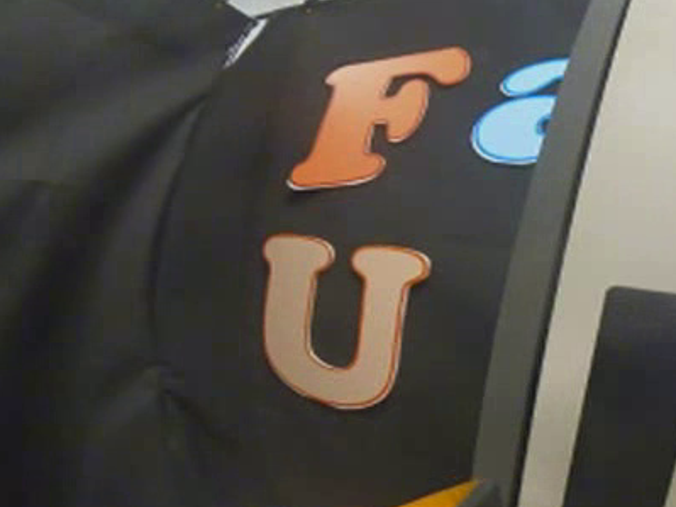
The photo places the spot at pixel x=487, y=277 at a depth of 0.770 metres.
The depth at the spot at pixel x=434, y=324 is 0.799 metres.
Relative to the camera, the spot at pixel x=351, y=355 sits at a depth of 0.866 metres.
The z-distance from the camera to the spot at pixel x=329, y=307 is 0.910 metres.
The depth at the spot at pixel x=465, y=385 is 0.752 metres.
